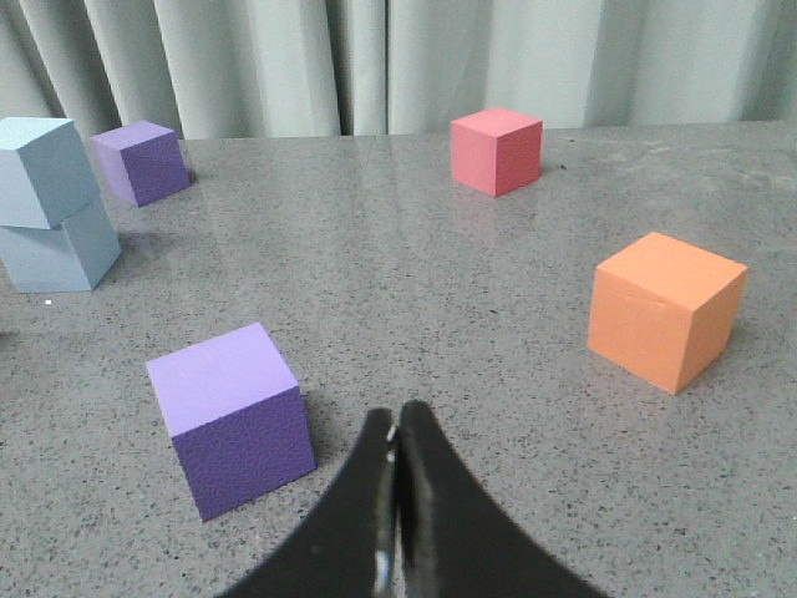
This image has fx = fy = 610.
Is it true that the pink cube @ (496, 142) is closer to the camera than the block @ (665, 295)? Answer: No.
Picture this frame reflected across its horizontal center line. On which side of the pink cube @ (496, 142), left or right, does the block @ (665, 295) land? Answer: Right.
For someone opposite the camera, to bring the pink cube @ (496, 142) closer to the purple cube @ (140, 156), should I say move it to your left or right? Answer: Right.
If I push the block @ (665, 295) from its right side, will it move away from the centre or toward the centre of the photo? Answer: Toward the centre.
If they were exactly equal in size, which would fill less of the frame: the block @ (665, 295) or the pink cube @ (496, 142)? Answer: The pink cube.
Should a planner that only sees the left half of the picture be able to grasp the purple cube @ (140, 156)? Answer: Yes.
